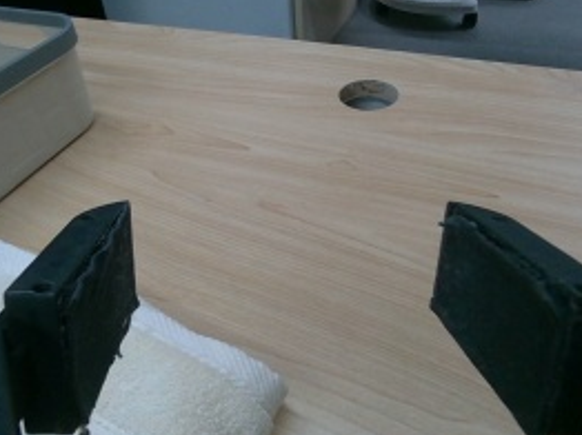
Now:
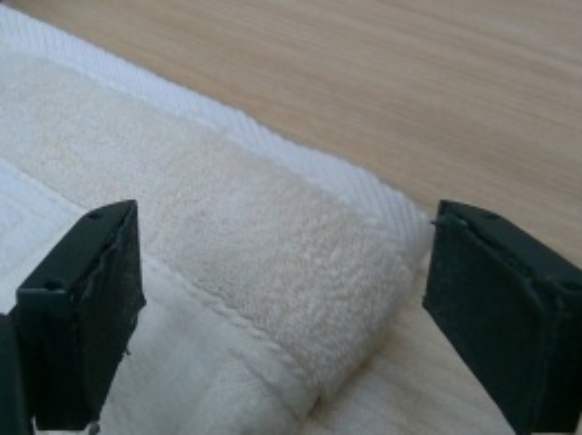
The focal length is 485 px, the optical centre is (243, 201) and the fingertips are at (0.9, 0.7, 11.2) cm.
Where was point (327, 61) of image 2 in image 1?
[228, 256]
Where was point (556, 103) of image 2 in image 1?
[375, 281]
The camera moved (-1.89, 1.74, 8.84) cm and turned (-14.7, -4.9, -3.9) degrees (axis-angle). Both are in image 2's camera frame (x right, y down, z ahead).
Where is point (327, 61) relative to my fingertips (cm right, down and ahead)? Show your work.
Same point in image 1: (228, 256)
Lens distortion: small
Corrected for the turn = (228, 256) rotated by (14.7, 4.9, 3.9) degrees = (270, 131)
Shift in y = 131 - 61 = 70 px
Pixels from centre = 131 - 201 = -70 px
Depth = (focal length * move down - pixels from centre * move ahead) / shift = (485 * 1.74 - (-70) * 8.84) / 70 = (843.9 - (-618.8)) / 70 = 1462.7 / 70 = 20.9 cm
Right of the camera = (x - centre x) * depth / focal length = (327 - 243) * 20.9 / 485 = 3.6 cm
Down from the camera = (y - centre y) * depth / focal length = (61 - 201) * 20.9 / 485 = -6.0 cm
Offset = (right, down, depth) - fingertips = (3.6, -6.0, 20.9) - (0.9, 0.7, 11.2) = (2.7, -6.7, 9.7) cm
Between the fingers? no
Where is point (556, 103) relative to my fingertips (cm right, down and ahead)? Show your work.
Same point in image 1: (375, 281)
Lens distortion: small
Corrected for the turn = (375, 281) rotated by (14.7, 4.9, 3.9) degrees = (417, 167)
Shift in x = 417 - 556 = -139 px
Pixels from centre = 417 - 243 = 174 px
Depth = (focal length * move right - pixels from centre * move ahead) / shift = (485 * (-1.89) - 174 * 8.84) / (-139) = (-916.65 - 1538.16) / (-139) = -2454.81 / (-139) = 17.7 cm
Right of the camera ~ 11.6 cm
Down from the camera ~ -3.6 cm
Offset = (right, down, depth) - fingertips = (11.6, -3.6, 17.7) - (0.9, 0.7, 11.2) = (10.7, -4.3, 6.5) cm
Between the fingers? no
